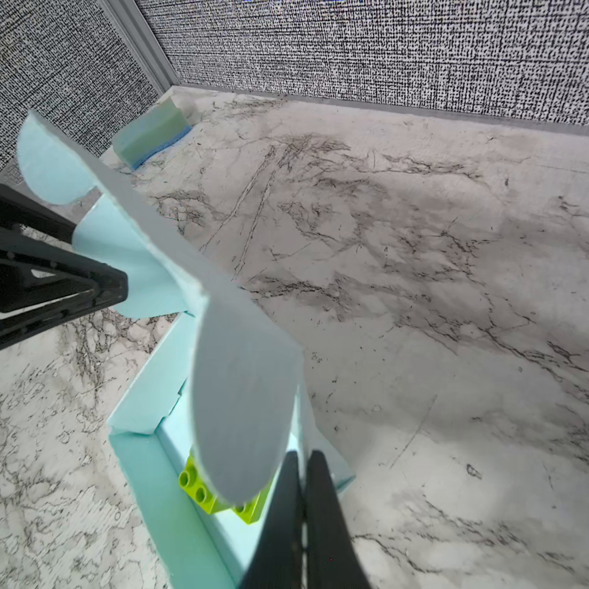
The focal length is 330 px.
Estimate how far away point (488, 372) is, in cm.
21.8
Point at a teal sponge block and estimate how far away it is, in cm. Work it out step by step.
Position in the image: (159, 127)
Endpoints: (118, 155), (181, 112)
Size in the image = √((181 − 118)² + (155 − 112)²) = 76 px
Actual size ≈ 10.9 cm
Distance = focal length × actual size / size in the image = 330 × 10.9 / 76 = 47.3 cm
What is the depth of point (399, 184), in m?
0.32
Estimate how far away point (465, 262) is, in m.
0.26
